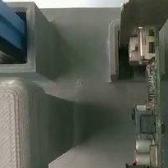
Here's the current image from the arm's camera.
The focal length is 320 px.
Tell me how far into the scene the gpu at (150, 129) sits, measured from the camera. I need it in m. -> Approx. 0.137 m
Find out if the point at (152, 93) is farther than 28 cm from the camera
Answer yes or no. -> No
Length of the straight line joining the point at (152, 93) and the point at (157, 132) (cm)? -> Approx. 1.9 cm
